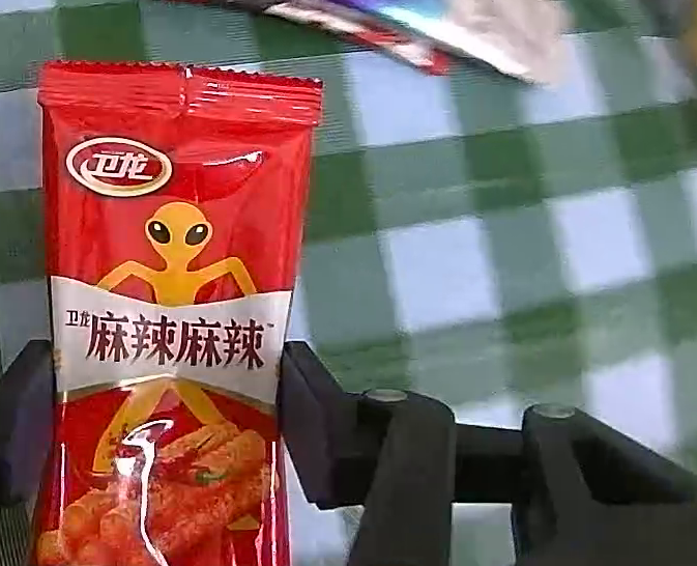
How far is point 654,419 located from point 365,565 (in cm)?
22.0

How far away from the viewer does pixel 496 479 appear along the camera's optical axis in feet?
0.340

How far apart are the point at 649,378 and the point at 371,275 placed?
111 millimetres

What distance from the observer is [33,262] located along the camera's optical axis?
0.211m

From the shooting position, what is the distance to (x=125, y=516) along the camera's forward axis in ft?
0.467

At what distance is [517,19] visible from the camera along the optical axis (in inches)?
10.26

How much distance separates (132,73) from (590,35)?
7.59 inches

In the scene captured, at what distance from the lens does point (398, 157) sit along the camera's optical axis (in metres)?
0.246

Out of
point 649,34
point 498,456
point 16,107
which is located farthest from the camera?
point 649,34

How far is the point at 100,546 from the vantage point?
14.0 cm

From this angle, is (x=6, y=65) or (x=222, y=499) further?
(x=6, y=65)

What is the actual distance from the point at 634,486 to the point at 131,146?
0.112 meters

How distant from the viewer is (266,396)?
0.153 metres

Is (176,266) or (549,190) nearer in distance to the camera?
(176,266)

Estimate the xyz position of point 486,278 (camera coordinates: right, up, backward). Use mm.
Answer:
(45, 1, -249)

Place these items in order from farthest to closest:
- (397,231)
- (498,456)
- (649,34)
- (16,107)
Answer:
(649,34) → (397,231) → (16,107) → (498,456)

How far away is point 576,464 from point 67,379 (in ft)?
0.325

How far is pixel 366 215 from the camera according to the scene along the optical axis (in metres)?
0.241

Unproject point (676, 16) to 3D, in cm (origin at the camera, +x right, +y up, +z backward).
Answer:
(14.1, 10.2, -28.5)

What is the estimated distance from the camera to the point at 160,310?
0.488 ft

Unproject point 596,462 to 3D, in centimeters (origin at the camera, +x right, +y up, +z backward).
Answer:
(3.2, -2.3, -9.4)

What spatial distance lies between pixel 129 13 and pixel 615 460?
0.201 m

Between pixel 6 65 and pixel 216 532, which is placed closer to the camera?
pixel 216 532
